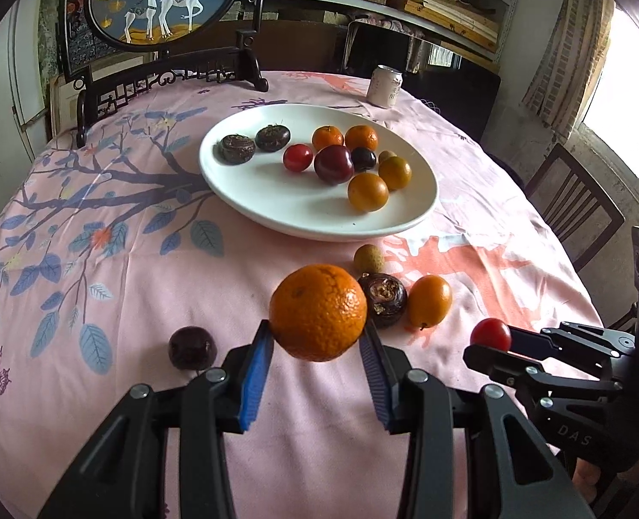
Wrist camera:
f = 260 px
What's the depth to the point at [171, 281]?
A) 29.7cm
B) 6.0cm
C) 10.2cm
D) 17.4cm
D) 17.4cm
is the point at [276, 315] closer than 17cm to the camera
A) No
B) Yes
B) Yes
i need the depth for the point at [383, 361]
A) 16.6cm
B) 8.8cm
B) 8.8cm
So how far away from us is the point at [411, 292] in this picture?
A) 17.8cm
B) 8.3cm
A) 17.8cm
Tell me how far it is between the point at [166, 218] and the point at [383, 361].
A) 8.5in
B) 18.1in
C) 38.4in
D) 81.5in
A) 8.5in
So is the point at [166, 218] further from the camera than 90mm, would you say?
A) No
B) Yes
B) Yes
